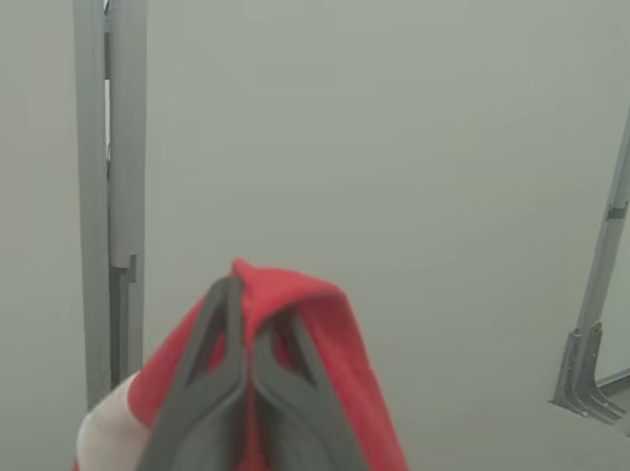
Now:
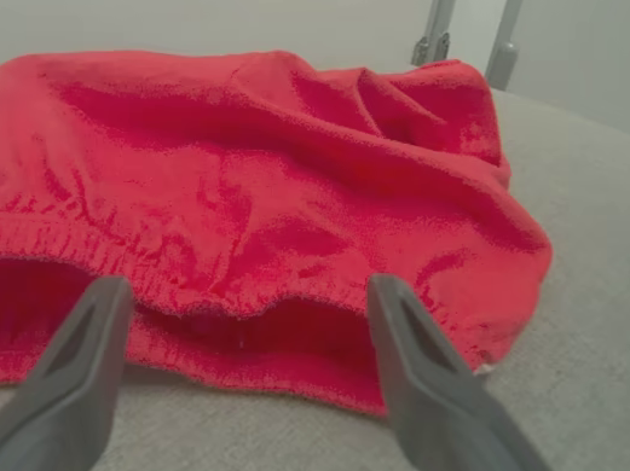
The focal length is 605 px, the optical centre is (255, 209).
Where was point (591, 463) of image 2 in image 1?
out of view
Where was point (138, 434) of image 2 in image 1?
out of view
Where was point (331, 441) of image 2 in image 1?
out of view
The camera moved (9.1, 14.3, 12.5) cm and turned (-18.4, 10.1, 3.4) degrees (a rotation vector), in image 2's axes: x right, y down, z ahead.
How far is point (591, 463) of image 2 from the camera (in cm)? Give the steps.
Match in image 1: out of view, so can't triangulate
Depth by eye ≈ 19.5 cm
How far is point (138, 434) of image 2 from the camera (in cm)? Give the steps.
Match in image 1: out of view, so can't triangulate
Depth by eye ≈ 17.7 cm
